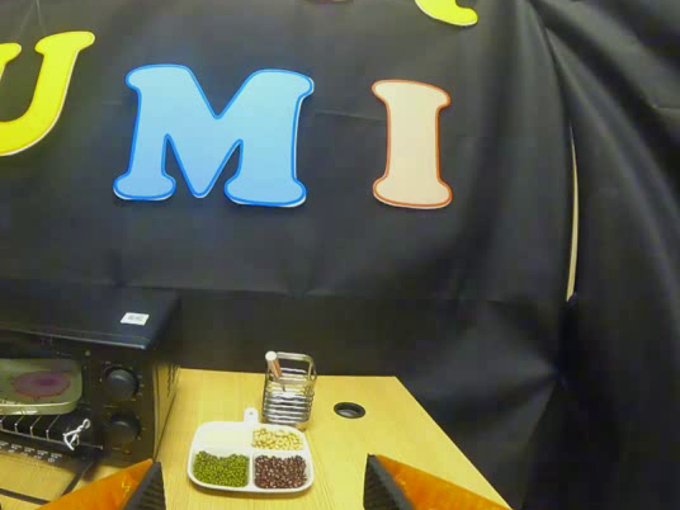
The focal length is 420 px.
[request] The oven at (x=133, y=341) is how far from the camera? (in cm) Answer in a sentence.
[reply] In this image, the depth of the oven at (x=133, y=341) is roughly 36.7 centimeters.
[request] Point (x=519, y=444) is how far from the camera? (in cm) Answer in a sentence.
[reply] In this image, the depth of point (x=519, y=444) is roughly 82.6 centimeters.
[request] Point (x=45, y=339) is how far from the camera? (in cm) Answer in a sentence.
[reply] In this image, the depth of point (x=45, y=339) is roughly 33.2 centimeters.
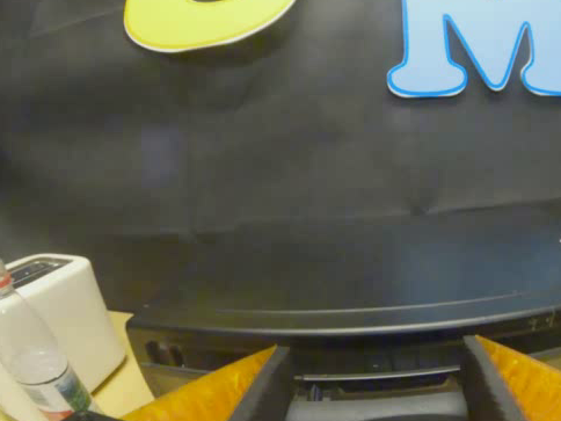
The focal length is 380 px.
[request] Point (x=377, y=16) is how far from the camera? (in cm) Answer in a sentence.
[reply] In this image, the depth of point (x=377, y=16) is roughly 44.9 centimeters.
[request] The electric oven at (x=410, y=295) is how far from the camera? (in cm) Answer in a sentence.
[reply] In this image, the depth of the electric oven at (x=410, y=295) is roughly 19.1 centimeters.
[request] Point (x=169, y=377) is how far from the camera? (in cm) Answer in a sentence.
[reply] In this image, the depth of point (x=169, y=377) is roughly 18.5 centimeters.
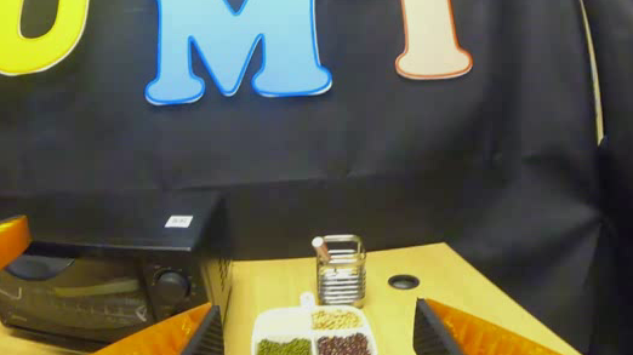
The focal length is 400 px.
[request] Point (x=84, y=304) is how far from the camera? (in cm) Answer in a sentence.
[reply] In this image, the depth of point (x=84, y=304) is roughly 38.0 centimeters.
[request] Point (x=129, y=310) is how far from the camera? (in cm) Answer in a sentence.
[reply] In this image, the depth of point (x=129, y=310) is roughly 38.6 centimeters.
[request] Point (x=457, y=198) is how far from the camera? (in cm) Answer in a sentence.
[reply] In this image, the depth of point (x=457, y=198) is roughly 77.3 centimeters.
